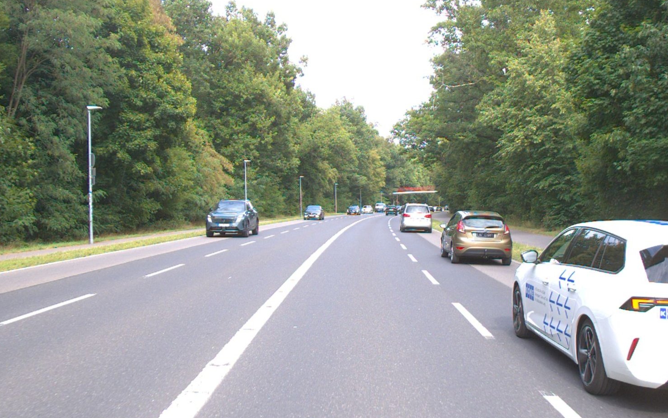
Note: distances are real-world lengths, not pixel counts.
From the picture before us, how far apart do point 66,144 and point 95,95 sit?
650 cm

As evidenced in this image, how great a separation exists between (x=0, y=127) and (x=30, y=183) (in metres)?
3.26

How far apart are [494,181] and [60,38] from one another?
44.6m

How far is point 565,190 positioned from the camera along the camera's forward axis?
134 feet

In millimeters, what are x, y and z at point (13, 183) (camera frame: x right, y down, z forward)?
(-12004, -920, 27841)

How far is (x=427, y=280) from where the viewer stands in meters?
15.8

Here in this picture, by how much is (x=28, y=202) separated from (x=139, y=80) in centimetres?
1064

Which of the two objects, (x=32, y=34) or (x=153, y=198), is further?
(x=153, y=198)

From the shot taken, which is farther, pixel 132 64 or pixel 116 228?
pixel 116 228

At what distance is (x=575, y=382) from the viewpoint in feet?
21.7

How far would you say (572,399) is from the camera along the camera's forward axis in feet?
20.2

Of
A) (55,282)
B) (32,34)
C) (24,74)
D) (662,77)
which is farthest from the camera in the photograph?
(24,74)

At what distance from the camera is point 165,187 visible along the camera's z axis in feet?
152

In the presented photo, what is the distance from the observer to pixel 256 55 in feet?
241

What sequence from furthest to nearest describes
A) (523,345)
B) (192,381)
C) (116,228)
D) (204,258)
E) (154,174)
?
1. (154,174)
2. (116,228)
3. (204,258)
4. (523,345)
5. (192,381)

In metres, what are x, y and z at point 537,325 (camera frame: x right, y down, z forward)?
(2.27, 1.25, 8.15)

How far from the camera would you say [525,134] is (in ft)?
135

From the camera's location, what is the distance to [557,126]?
39702mm

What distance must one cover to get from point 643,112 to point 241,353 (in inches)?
899

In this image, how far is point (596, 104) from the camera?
26.6 m

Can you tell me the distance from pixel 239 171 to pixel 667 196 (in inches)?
1803

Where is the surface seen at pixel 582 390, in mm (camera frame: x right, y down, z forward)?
(2144, 1486, 6273)

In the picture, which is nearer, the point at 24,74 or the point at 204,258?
the point at 204,258
